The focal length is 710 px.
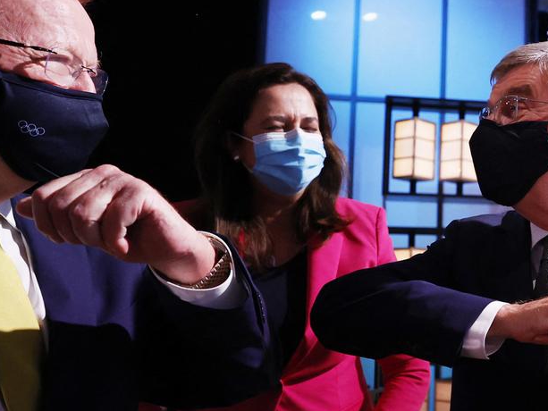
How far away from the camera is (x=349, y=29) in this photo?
565 centimetres

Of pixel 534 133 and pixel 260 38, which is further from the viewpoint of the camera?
pixel 260 38

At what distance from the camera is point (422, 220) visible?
577 centimetres

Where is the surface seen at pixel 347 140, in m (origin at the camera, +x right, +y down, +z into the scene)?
(0.57, -0.50, 5.54)

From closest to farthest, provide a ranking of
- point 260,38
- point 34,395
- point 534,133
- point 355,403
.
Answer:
point 34,395 → point 534,133 → point 355,403 → point 260,38

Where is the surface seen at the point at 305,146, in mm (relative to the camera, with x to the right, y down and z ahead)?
(76, -144, 1748)

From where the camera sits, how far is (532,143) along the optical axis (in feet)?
4.40

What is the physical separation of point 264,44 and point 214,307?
465 centimetres

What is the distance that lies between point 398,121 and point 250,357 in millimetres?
4694

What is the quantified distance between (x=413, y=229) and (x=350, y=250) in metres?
3.99

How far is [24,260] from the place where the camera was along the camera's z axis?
967 millimetres

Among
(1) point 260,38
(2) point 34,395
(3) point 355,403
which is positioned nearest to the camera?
(2) point 34,395

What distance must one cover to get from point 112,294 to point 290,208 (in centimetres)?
83

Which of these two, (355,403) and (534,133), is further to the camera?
(355,403)

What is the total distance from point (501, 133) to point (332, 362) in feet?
1.98

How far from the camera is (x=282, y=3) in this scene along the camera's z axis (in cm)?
557

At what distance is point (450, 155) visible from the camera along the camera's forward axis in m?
5.53

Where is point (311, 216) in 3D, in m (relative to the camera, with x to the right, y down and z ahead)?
(0.09, 0.03, 1.74)

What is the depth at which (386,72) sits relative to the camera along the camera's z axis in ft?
18.7

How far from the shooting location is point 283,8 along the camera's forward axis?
556 centimetres

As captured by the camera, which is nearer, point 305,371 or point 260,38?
point 305,371

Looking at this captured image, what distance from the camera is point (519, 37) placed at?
229 inches

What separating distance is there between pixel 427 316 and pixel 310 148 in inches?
26.0
